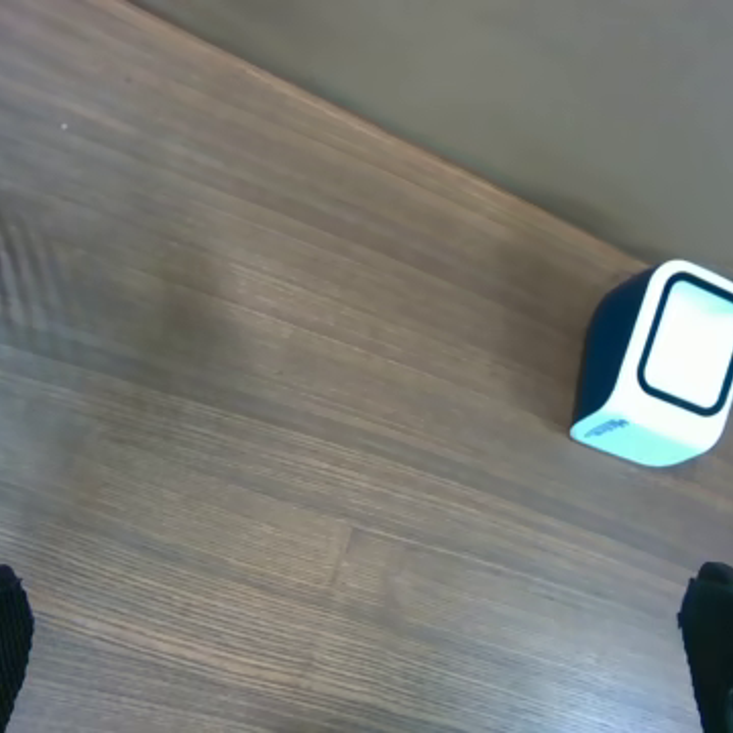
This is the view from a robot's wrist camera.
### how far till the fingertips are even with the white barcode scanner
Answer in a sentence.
The axial distance from the jaws to the white barcode scanner is 32.5 cm.

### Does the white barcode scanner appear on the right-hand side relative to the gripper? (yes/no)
Yes.

